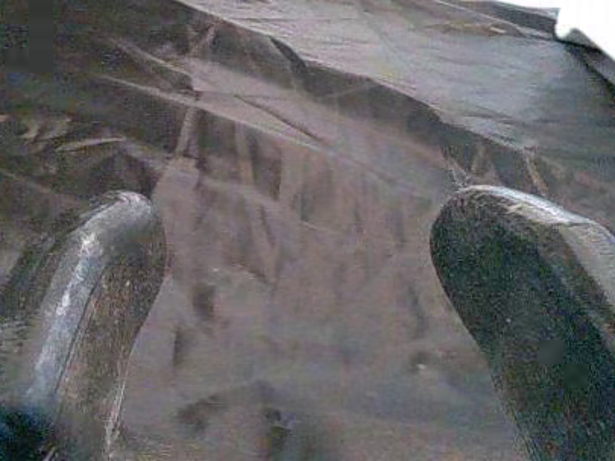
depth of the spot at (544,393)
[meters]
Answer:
Roughly 0.079m from the viewpoint.
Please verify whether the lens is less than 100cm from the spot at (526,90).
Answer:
yes
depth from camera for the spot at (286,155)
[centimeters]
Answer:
Its depth is about 30.9cm.
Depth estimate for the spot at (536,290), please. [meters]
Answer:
About 0.078m.
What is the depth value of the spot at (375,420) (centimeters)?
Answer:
Approximately 17.9cm.
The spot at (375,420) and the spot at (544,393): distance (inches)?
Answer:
4.2in
